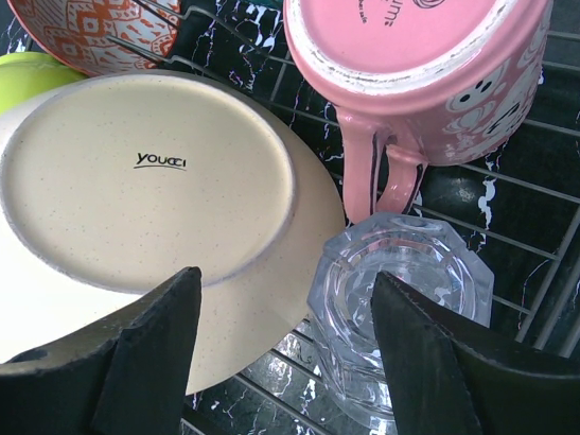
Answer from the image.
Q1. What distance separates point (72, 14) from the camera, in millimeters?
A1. 305 mm.

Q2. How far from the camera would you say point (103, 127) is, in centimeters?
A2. 20.6 cm.

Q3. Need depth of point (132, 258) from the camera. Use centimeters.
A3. 17.0 cm.

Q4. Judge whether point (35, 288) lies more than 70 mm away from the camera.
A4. Yes.

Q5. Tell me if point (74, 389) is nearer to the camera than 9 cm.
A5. Yes.

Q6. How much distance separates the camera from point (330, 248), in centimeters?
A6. 16.2 cm.

